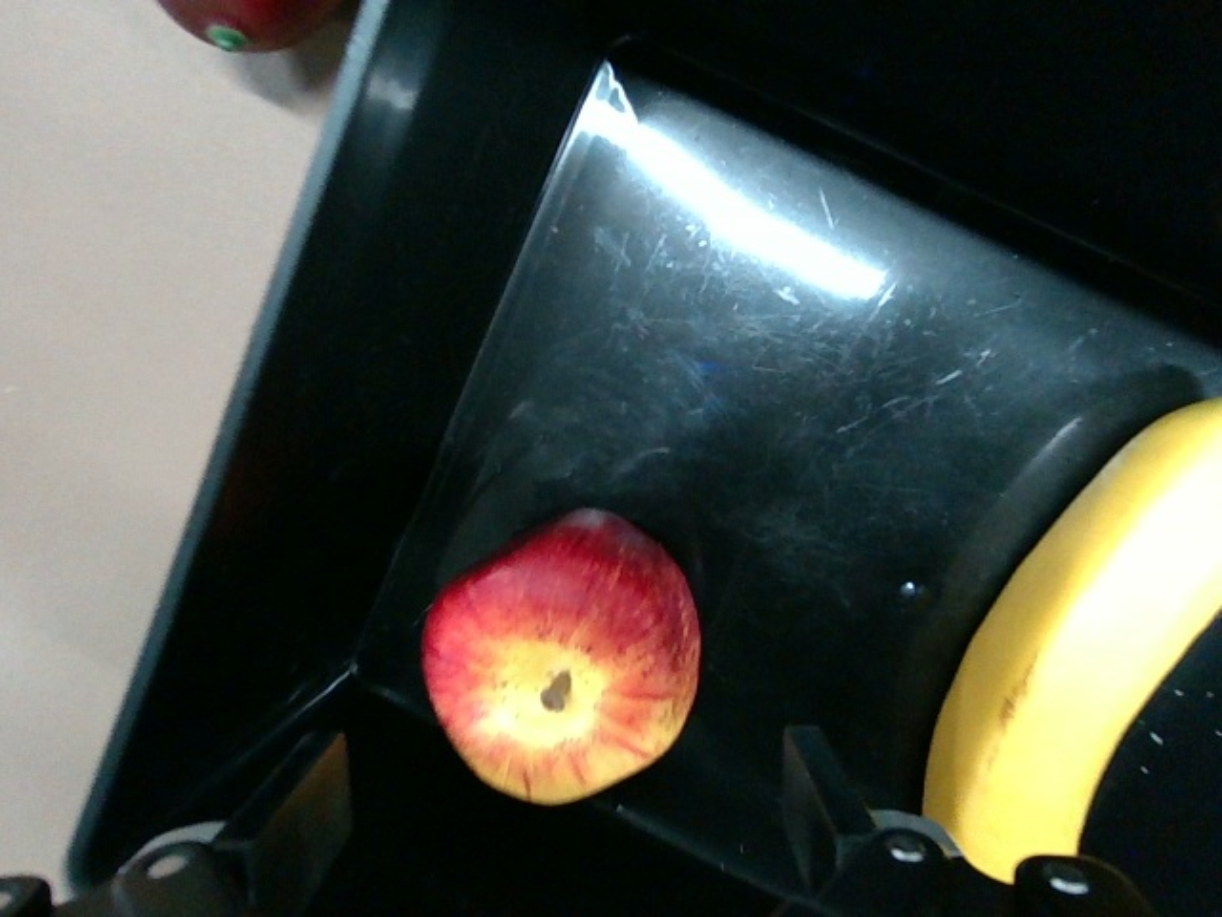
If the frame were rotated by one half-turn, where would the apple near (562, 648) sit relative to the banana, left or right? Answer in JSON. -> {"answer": "right"}
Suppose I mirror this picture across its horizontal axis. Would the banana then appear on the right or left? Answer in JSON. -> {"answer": "right"}
